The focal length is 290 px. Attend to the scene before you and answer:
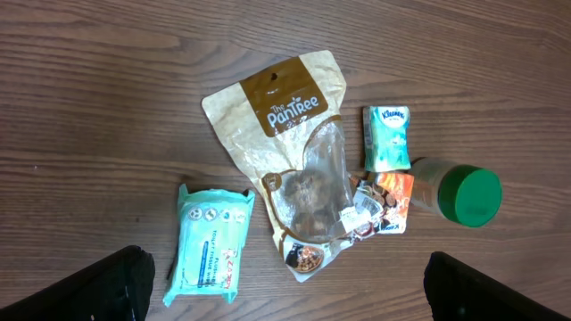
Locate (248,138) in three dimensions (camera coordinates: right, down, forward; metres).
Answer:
(-0.038, -0.023, 0.289)

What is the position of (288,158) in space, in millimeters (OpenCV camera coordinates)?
(2, -3, 303)

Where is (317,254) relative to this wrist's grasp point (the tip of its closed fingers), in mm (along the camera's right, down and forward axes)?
(35, 70, 227)

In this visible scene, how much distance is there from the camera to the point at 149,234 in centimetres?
29.9

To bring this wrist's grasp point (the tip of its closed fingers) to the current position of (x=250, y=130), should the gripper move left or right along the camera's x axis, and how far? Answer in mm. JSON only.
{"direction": "left", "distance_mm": 35}

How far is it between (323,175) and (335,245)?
0.081 m

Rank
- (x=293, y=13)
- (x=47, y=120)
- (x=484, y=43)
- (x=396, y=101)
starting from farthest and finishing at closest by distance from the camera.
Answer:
1. (x=484, y=43)
2. (x=396, y=101)
3. (x=293, y=13)
4. (x=47, y=120)

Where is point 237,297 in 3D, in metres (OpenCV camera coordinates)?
(-0.058, 0.159, 0.338)

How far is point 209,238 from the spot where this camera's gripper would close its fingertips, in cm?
21.6

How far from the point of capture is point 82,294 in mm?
67

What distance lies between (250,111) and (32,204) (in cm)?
22.0

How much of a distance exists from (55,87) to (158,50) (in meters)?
0.096

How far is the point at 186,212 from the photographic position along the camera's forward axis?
0.283 m

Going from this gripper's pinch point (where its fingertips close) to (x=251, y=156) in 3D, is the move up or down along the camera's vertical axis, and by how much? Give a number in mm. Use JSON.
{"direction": "up", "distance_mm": 39}

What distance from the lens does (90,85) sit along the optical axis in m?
0.265

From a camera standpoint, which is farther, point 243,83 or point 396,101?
point 396,101

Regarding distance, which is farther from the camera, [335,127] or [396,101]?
[396,101]

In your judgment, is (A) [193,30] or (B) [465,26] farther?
(B) [465,26]

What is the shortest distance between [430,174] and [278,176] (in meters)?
0.179

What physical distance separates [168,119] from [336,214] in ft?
0.645

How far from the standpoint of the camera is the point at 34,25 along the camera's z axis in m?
0.247

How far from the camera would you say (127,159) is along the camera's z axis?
283mm

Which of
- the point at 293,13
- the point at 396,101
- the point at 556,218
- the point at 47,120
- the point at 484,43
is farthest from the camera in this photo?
the point at 556,218

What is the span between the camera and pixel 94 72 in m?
0.264

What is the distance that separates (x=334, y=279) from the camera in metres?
0.371

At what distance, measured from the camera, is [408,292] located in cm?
41.1

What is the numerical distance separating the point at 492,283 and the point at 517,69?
0.463 metres
